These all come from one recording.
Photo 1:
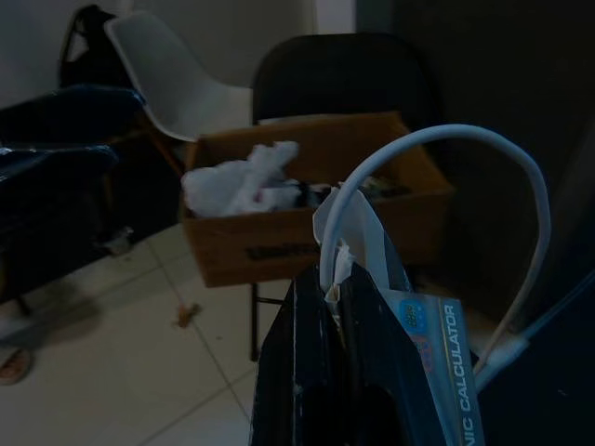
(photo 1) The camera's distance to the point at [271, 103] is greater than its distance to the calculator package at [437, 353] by 75.2 cm.
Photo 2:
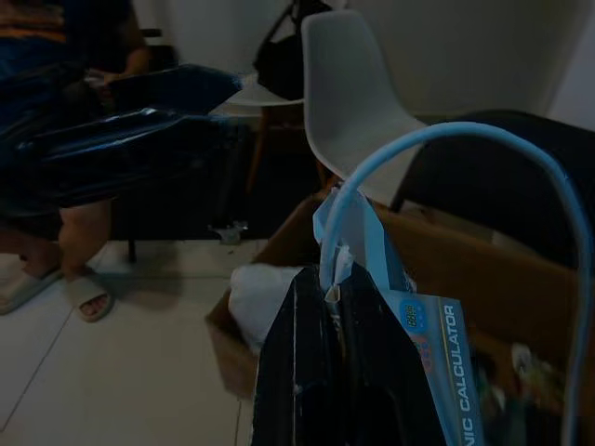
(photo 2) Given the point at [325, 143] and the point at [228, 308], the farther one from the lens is the point at [325, 143].
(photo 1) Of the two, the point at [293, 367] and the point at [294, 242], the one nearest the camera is the point at [293, 367].
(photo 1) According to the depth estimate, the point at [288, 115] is 85.9 cm from the camera.
